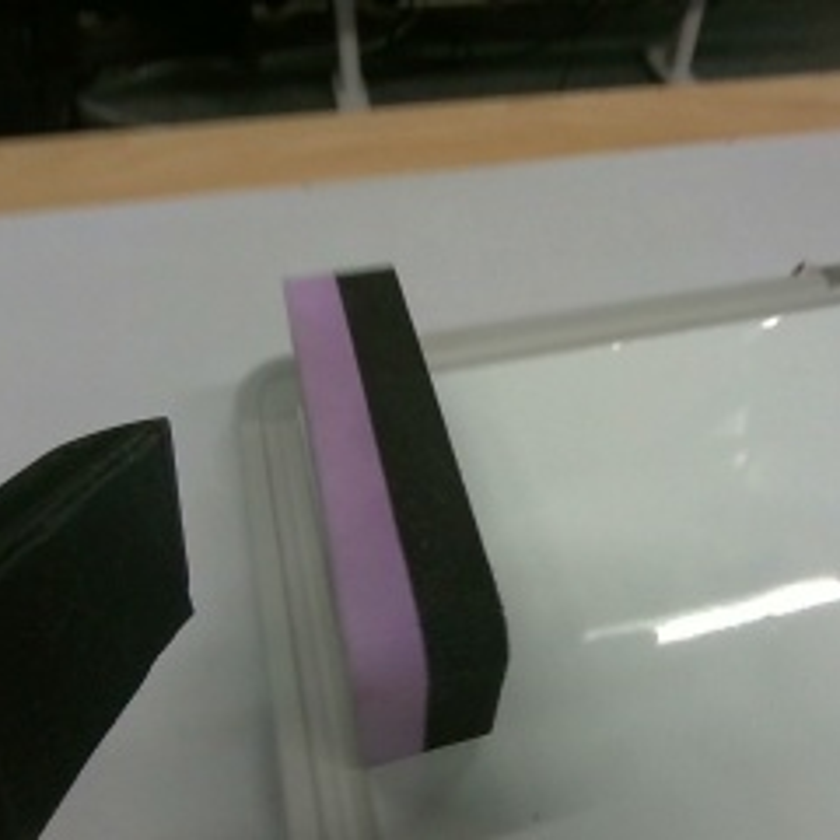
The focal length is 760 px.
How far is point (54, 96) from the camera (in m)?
1.408
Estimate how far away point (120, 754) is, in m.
0.168
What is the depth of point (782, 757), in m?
0.167
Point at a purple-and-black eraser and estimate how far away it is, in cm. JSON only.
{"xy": [418, 603], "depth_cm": 13.0}
